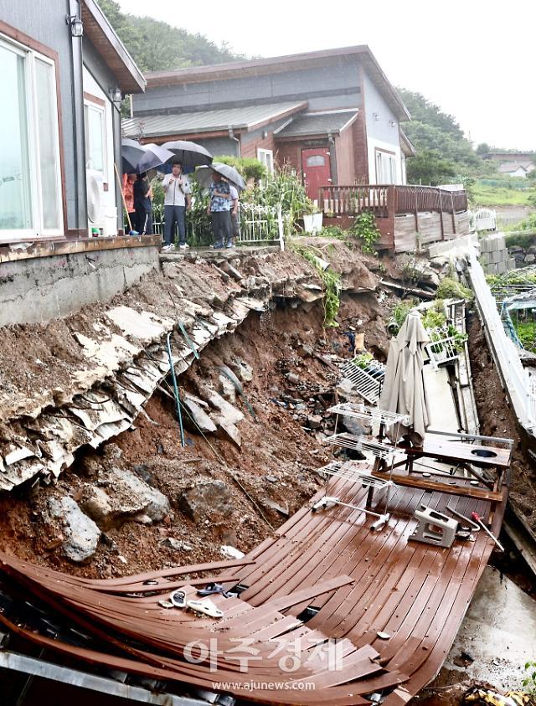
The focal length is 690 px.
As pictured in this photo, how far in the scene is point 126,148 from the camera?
13273mm

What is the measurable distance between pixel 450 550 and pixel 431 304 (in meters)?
11.4

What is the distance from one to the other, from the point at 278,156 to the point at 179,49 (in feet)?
119

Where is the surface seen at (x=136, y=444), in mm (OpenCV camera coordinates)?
(-1390, 962, 7320)

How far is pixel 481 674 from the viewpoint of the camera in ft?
23.0

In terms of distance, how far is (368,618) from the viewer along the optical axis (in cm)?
643

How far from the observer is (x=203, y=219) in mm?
14586

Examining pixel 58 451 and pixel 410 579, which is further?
pixel 410 579

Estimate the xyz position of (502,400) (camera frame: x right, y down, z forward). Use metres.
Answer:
(4.55, 0.92, 13.45)

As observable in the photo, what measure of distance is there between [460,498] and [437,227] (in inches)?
625

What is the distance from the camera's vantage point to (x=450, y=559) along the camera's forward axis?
7.61 metres

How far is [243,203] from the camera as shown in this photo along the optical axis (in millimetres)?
15539

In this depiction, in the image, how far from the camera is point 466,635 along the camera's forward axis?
25.6ft

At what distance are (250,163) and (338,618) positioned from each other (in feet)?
44.1

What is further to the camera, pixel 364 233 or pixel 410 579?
pixel 364 233

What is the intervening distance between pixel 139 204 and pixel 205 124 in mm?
10321

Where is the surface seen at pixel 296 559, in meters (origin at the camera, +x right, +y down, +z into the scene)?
(0.31, 2.20, 7.41)

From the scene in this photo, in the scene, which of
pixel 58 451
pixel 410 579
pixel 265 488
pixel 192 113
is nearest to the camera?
pixel 58 451

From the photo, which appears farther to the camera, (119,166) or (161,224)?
(161,224)

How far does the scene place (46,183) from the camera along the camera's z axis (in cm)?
895

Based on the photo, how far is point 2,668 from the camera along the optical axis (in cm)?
403

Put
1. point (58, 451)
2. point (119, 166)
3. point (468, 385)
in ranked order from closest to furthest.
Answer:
point (58, 451) < point (119, 166) < point (468, 385)

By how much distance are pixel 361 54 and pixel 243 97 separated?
4680 mm
